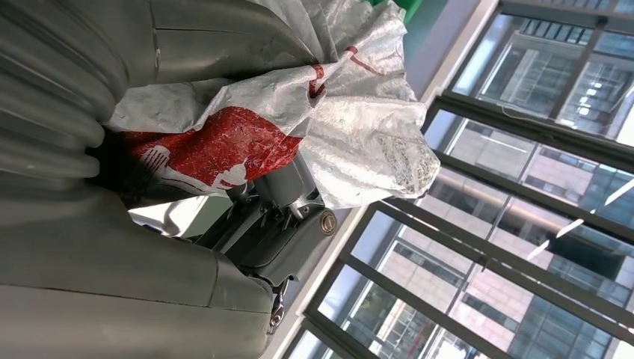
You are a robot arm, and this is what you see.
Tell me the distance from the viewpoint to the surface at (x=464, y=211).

Close to 2.725 m.

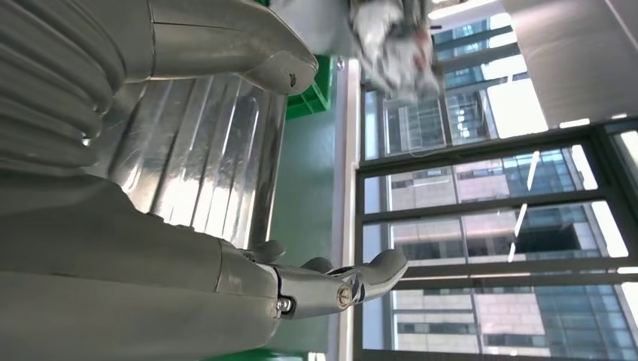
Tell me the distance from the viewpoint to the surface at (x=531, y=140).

Close to 2.791 m.

